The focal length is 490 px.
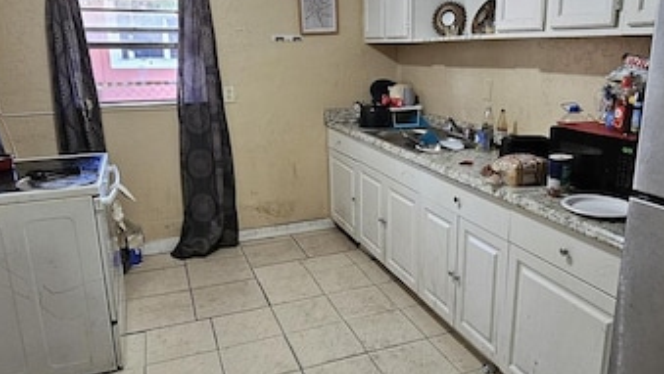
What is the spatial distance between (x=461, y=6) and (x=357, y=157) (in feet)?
3.83

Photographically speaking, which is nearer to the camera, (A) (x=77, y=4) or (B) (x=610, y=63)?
(B) (x=610, y=63)

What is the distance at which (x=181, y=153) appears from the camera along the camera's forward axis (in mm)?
3564

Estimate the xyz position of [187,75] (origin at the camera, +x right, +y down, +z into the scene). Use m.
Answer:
(-0.96, -0.75, 3.40)

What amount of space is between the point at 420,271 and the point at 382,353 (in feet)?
1.66

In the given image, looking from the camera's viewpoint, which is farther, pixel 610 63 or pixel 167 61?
pixel 167 61

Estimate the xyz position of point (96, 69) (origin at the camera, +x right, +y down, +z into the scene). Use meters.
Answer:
(-1.51, -0.76, 3.32)

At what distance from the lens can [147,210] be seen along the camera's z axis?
3602 millimetres

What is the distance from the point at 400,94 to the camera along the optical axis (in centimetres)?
357

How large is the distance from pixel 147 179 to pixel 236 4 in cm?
135

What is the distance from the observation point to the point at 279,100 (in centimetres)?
372

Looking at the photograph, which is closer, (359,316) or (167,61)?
(359,316)

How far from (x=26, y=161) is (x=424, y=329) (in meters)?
2.23

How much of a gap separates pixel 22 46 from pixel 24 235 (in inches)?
61.8

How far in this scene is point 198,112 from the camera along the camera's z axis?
11.4 ft

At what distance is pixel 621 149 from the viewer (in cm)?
171

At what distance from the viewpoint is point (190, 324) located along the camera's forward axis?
9.00ft

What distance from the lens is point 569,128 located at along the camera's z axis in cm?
191

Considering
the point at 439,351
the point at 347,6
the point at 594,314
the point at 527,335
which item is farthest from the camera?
the point at 347,6

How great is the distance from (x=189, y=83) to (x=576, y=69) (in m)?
2.42

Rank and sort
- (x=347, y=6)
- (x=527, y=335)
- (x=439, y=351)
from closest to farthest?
(x=527, y=335) → (x=439, y=351) → (x=347, y=6)

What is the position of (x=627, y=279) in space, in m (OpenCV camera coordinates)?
(0.70, 0.22, 1.11)

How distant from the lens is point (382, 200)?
9.98 ft
